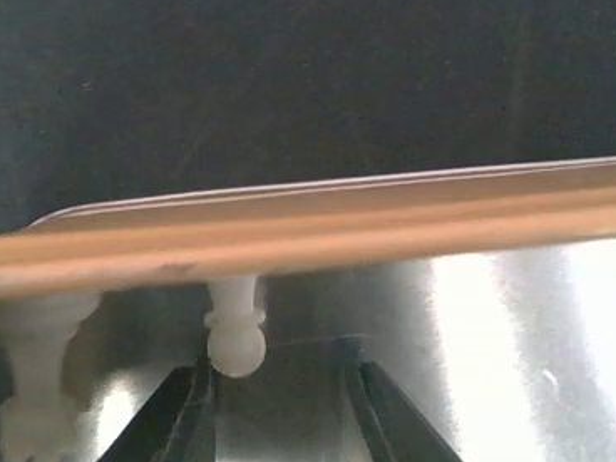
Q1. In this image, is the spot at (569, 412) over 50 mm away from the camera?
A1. Yes.

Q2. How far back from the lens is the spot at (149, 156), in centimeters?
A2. About 10.3 cm.

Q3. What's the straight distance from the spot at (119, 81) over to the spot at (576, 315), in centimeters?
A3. About 8.0 cm.

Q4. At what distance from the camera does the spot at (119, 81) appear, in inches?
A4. About 4.0 in.

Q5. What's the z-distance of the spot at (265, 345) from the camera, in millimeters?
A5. About 102 mm.

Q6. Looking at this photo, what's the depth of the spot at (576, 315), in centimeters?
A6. About 10.6 cm.

